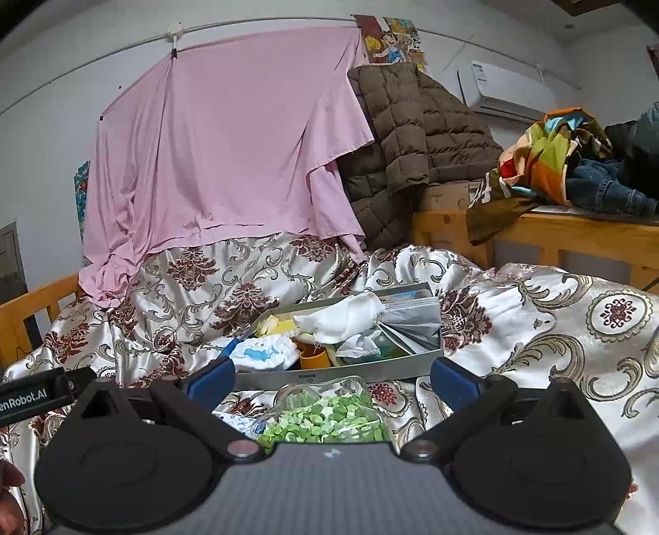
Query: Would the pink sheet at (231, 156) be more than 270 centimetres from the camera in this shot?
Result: No.
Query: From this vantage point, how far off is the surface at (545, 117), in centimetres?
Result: 43.7 centimetres.
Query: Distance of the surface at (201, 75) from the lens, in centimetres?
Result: 103.7 centimetres.
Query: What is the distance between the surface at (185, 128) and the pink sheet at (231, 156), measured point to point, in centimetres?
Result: 24.8 centimetres.
